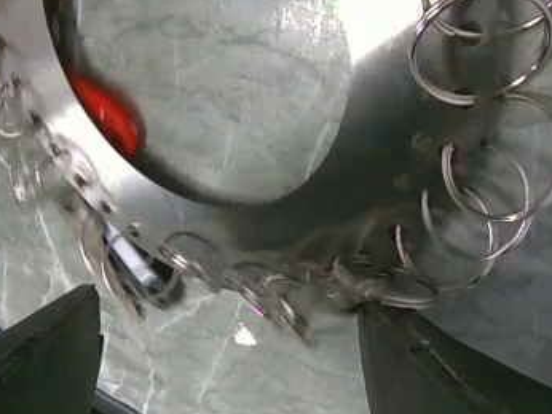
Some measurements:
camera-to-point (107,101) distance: 168 mm
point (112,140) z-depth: 174 mm
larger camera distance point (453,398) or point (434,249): Point (434,249)
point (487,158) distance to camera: 120 mm
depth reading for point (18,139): 209 mm
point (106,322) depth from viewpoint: 234 mm
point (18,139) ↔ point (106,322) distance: 75 mm
